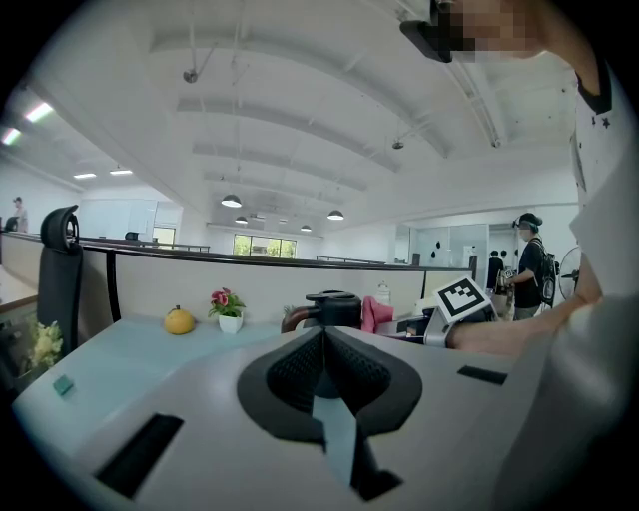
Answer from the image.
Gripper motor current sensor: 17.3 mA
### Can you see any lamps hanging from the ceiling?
Yes, there are lamps hanging from the ceiling.

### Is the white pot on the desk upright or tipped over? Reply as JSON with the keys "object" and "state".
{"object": "white pot", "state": "upright"}

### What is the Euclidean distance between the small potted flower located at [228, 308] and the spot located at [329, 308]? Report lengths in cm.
37.1 cm

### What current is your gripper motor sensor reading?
17.3 mA

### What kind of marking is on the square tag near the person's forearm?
It has a black-and-white blocky pattern, like a fiducial marker.

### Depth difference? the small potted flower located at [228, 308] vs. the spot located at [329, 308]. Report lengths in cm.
17.2 cm

